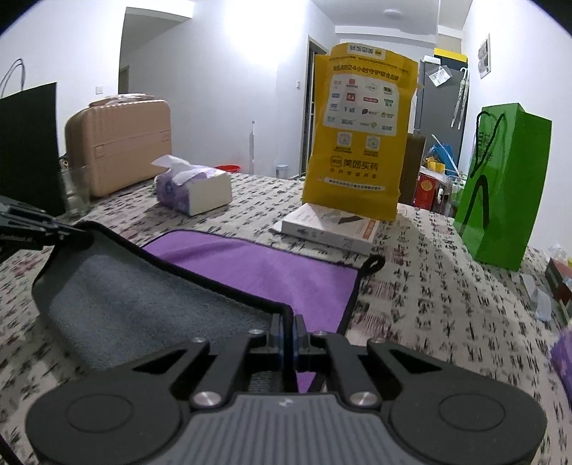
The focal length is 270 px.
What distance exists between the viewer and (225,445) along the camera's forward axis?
40mm

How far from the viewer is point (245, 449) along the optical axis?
0.04 metres

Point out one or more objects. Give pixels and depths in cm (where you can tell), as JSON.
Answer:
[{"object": "glass", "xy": [75, 191]}, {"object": "grey underside", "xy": [136, 304], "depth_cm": 18.1}, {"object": "tan suitcase", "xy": [121, 143], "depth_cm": 52.5}]

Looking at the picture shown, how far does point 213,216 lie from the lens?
44.2 centimetres

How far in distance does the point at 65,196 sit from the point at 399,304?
66.3cm

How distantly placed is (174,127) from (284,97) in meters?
1.55

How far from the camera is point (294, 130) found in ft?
10.15

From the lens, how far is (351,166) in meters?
0.41

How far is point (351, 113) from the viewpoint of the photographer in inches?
14.30

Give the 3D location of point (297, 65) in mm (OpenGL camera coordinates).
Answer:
(119, 2346, -2624)

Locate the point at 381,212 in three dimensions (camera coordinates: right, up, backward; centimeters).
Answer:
(17.1, 8.2, -45.7)

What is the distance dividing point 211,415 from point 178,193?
0.44 meters

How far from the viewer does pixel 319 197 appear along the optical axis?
0.47 metres

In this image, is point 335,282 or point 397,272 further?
point 397,272

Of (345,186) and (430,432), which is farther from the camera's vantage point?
(345,186)

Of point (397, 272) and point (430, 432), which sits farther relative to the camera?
point (397, 272)

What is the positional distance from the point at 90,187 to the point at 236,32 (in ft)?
9.79

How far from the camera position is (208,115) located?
2807mm
